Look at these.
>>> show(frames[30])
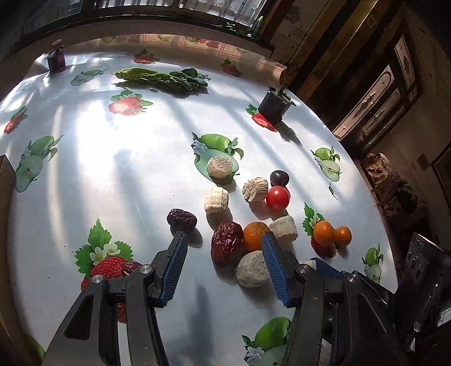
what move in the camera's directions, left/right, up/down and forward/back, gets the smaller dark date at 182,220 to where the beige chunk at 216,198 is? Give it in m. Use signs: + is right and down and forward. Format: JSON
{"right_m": 0.029, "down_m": -0.018, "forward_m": 0.018}
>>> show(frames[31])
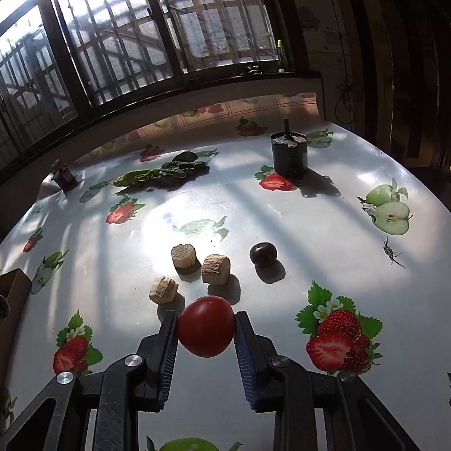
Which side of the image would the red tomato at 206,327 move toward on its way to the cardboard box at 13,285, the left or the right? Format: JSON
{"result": "left"}
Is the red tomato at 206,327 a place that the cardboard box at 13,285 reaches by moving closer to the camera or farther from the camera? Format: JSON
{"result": "closer"}
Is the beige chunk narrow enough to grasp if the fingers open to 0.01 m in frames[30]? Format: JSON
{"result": false}
